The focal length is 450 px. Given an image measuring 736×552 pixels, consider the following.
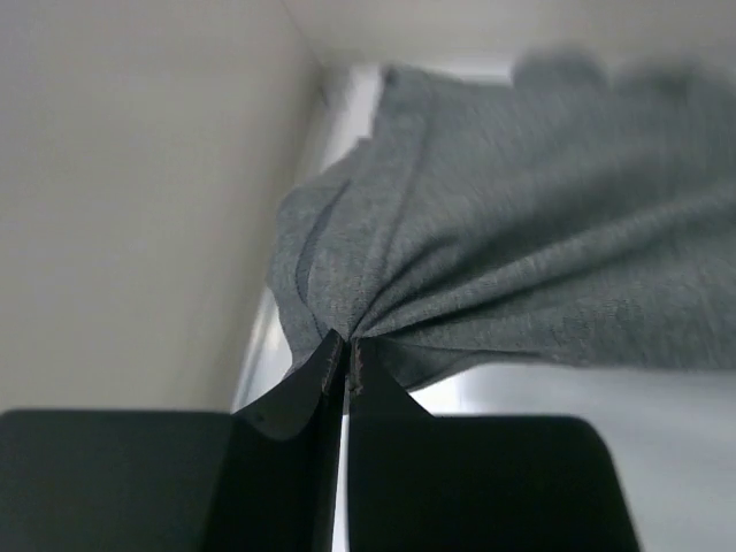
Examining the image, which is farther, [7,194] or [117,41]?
[117,41]

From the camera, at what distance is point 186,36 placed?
39.3cm

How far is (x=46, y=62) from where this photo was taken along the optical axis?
0.29 meters

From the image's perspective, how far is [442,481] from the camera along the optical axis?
3.1cm

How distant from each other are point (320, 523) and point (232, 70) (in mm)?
477

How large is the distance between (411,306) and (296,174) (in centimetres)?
47.3

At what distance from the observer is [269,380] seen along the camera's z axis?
515 mm

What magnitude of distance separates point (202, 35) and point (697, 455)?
570 millimetres

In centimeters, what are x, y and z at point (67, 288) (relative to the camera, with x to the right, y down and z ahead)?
(-22.7, 0.6, 33.7)

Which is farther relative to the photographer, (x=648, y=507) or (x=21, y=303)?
(x=648, y=507)

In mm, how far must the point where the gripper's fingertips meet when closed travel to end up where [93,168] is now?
293

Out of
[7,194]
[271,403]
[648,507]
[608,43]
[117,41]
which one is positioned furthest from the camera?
[608,43]

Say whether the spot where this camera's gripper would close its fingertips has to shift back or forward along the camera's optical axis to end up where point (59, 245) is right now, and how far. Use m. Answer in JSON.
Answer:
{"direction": "forward", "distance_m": 0.175}

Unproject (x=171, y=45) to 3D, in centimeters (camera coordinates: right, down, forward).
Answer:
(-16.6, -19.9, 37.9)

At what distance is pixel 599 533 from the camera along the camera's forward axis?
0.03m

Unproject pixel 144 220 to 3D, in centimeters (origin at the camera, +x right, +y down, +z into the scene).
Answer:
(-19.5, -5.2, 39.1)

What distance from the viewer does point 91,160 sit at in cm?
33.4

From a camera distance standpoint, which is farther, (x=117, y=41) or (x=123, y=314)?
(x=123, y=314)

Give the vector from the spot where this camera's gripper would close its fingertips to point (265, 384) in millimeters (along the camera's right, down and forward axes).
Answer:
(-111, 103, 366)

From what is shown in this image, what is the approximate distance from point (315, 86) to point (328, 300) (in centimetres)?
53.3

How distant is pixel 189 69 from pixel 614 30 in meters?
0.40

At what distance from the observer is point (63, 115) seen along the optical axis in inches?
12.18

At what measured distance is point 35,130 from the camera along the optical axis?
0.966 feet

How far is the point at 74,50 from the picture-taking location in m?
0.31

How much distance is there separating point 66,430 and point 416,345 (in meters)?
0.13

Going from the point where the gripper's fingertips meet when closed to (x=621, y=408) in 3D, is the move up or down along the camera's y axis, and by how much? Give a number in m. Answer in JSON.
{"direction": "down", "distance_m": 0.099}

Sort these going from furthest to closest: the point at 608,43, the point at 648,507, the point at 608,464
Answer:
the point at 608,43 → the point at 648,507 → the point at 608,464
